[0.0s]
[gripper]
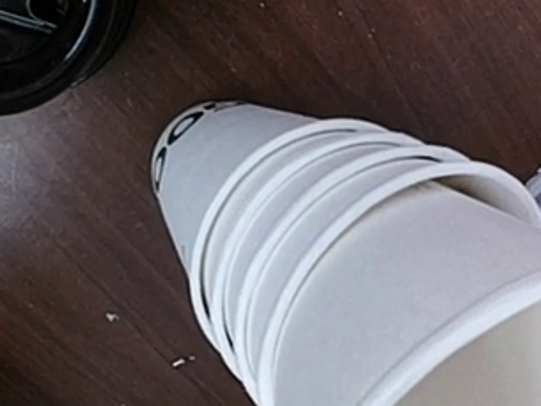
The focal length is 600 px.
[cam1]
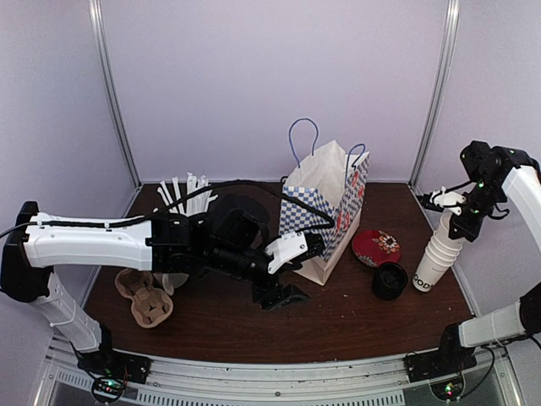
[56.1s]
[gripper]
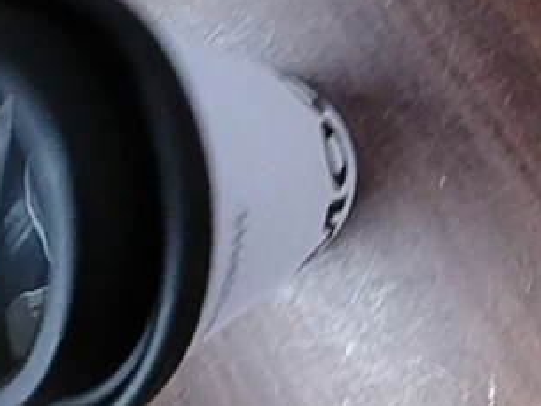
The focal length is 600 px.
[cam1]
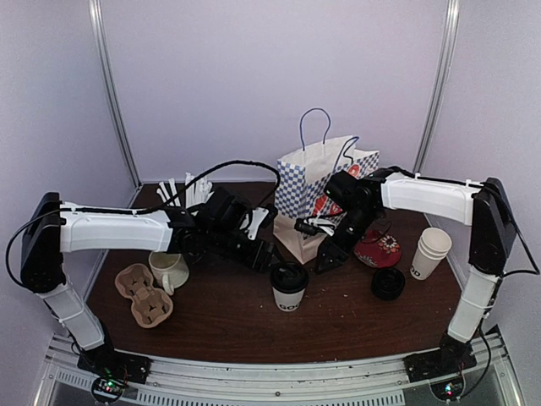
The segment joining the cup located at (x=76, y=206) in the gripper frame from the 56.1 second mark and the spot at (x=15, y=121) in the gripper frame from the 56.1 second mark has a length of 1.6 centimetres.
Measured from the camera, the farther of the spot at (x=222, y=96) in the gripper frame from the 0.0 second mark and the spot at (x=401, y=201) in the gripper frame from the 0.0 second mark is the spot at (x=222, y=96) in the gripper frame from the 0.0 second mark.
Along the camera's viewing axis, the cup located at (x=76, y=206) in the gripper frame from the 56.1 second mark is 7.6 centimetres out.
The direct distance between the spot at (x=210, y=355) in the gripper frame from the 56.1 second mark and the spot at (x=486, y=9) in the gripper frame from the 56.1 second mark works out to 15.4 centimetres.
